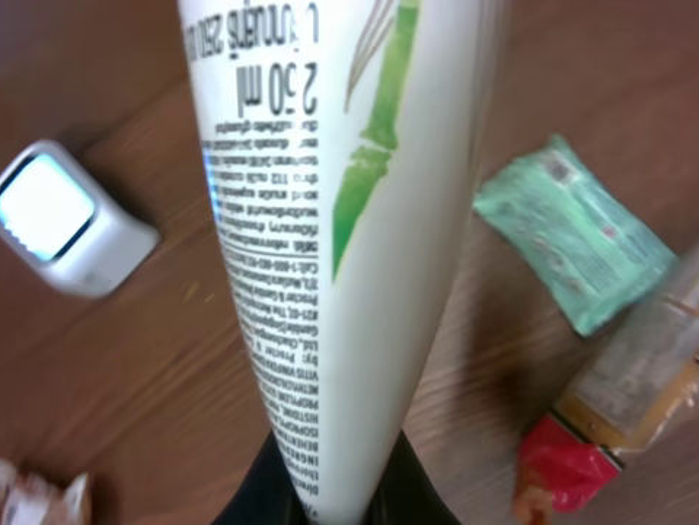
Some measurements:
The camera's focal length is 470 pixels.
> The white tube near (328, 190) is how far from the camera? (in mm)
57mm
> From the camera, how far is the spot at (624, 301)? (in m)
0.337m
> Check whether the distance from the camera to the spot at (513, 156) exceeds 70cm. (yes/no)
no
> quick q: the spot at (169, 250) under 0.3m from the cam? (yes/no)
no
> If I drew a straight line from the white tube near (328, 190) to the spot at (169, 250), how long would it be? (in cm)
44.3cm
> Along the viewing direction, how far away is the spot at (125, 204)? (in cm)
48.7cm
